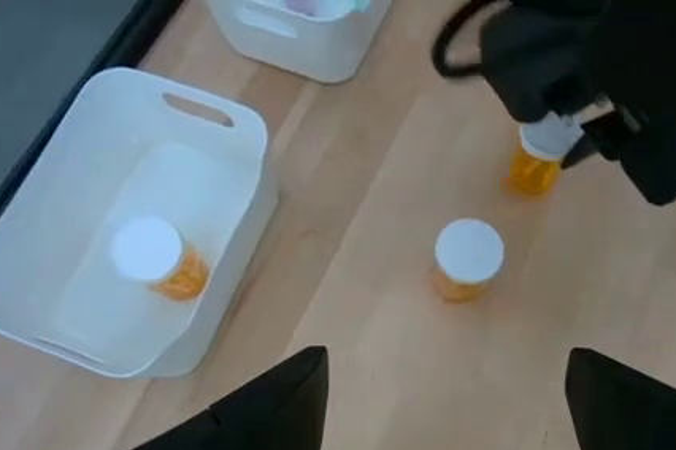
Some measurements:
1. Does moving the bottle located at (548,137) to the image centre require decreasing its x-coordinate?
yes
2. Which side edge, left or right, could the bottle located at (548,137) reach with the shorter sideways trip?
right
